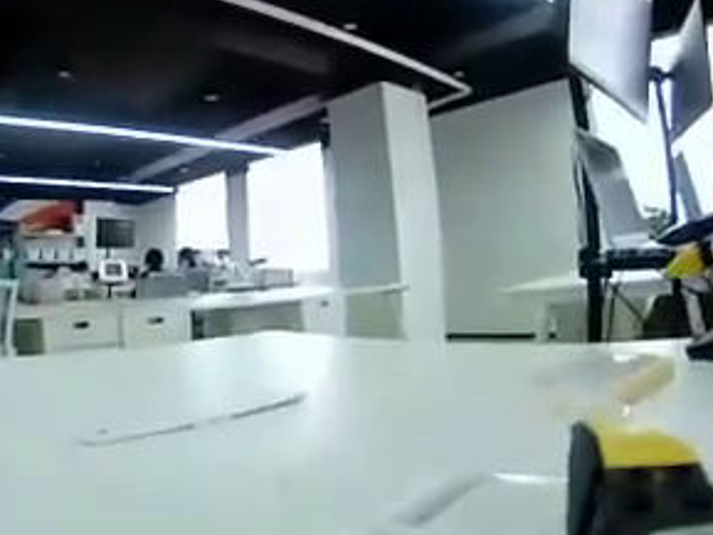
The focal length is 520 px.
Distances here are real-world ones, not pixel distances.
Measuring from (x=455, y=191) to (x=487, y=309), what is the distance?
1.37m

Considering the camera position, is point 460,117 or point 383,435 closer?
point 383,435

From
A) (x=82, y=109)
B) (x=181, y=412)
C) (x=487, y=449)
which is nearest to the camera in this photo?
(x=487, y=449)

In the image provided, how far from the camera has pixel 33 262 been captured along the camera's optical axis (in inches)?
214.21

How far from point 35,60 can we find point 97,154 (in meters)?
2.52

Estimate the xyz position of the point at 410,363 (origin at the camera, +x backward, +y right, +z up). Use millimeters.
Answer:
(-879, 95, -165)

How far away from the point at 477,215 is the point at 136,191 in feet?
14.21

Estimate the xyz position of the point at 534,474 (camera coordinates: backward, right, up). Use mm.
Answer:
(-372, 144, -164)

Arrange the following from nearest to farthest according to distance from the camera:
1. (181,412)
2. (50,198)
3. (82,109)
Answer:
1. (181,412)
2. (82,109)
3. (50,198)

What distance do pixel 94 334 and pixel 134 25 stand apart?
243.1 centimetres

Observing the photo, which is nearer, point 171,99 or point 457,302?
point 171,99

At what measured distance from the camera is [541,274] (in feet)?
17.32

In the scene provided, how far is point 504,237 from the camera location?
549.9cm

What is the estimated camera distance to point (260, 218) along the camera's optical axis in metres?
6.62

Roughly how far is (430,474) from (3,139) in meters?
6.60

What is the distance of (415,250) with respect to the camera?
489.8cm

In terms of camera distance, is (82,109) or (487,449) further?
(82,109)

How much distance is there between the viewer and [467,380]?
71.0cm

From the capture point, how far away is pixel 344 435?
0.52 m

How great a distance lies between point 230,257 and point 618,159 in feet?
19.16

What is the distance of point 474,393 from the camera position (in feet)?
2.11

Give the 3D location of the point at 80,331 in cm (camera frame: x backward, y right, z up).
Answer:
(-227.5, -132.8, -34.9)

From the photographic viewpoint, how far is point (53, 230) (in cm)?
564.7
